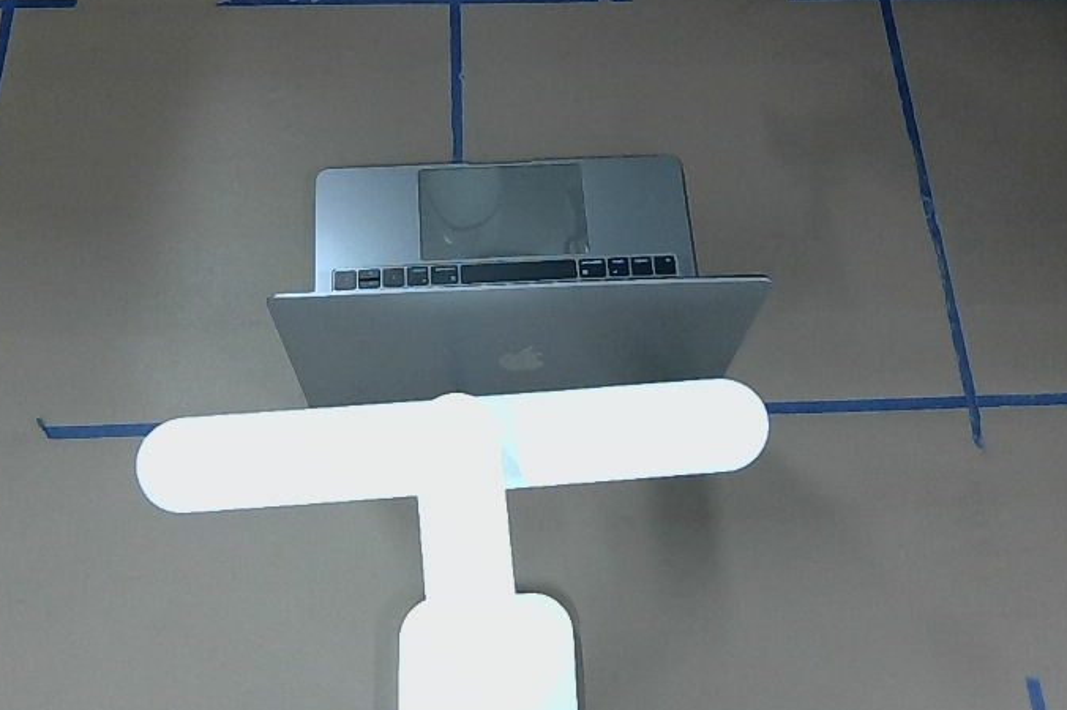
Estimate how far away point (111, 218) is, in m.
0.89
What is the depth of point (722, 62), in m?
0.98
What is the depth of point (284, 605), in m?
0.78
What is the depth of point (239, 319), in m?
0.86
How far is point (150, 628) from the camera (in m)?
0.77
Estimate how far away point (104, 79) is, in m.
0.95
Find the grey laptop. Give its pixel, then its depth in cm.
(453, 275), 87.1 cm
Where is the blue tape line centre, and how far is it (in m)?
(456, 67), 0.965 m
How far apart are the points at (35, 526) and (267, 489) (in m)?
0.41
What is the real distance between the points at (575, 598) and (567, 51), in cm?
47.8
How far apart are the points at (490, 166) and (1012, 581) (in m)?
0.52
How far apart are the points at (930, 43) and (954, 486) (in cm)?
41.8
